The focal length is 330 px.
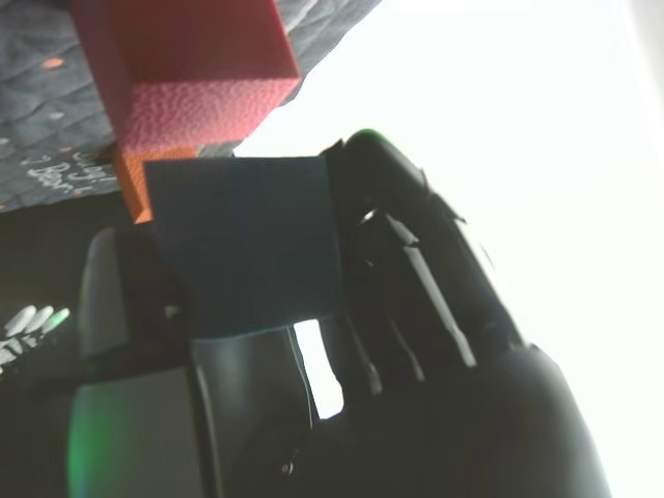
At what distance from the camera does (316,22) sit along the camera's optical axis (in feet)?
0.57

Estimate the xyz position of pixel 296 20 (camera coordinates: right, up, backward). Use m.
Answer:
(-0.029, 0.120, -0.164)

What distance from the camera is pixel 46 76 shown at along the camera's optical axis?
149 millimetres

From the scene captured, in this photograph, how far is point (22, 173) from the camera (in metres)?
0.24

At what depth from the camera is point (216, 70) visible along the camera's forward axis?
8.8cm

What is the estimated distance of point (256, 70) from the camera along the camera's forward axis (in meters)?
0.09

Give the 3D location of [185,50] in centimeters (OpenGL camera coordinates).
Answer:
(-4.5, 5.4, -8.5)

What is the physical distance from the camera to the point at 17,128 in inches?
7.19

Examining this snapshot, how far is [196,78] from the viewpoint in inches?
3.39

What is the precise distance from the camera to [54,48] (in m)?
0.14

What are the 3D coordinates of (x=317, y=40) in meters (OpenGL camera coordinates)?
(-0.021, 0.126, -0.192)

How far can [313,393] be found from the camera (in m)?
0.41
